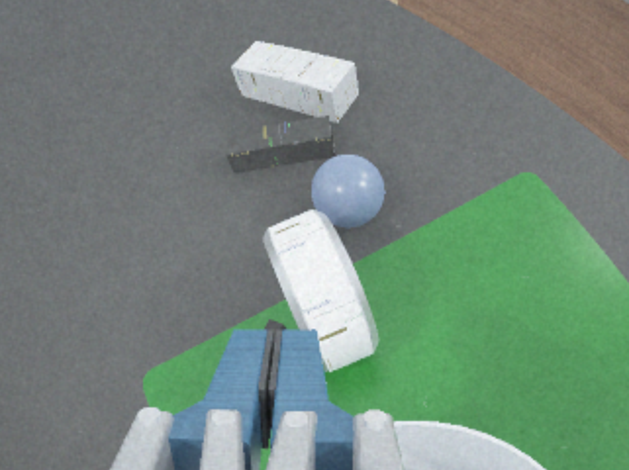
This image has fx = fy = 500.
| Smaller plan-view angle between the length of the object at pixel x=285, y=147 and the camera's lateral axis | 4 deg |
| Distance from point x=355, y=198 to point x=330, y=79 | 5 inches |
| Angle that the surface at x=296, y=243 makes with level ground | 11 deg |
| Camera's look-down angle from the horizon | 57 deg |
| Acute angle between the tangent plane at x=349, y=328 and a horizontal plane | 58 deg |
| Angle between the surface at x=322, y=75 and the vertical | 90 deg |
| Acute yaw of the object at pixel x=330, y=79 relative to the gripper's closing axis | 31 deg |
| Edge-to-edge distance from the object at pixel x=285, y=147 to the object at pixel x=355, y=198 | 1 inch |
